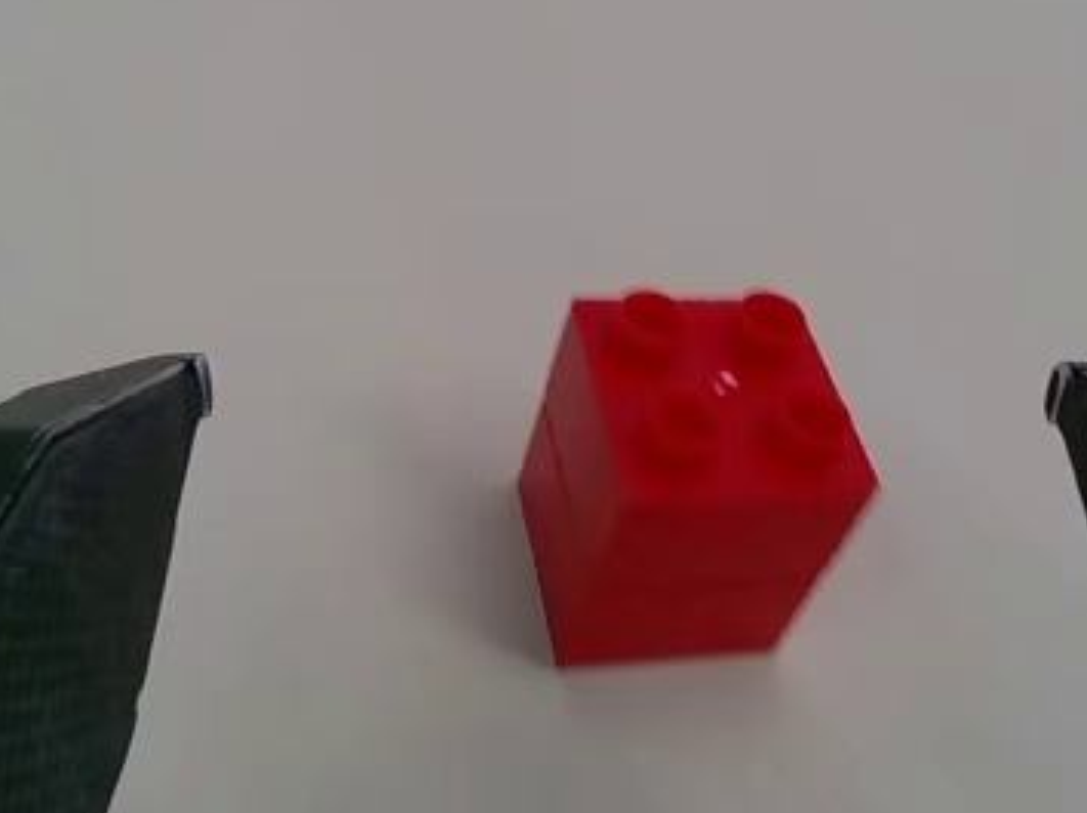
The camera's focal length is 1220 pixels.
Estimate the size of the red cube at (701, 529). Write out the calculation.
Physical size ≈ 4.5 cm
Edge pixels: (684, 298), (711, 656)
Apparent size = sqrt((711 - 684)^2 + (656 - 298)^2) = 359 px
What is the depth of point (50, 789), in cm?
6.9
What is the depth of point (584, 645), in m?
0.148
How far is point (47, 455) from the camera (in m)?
0.071
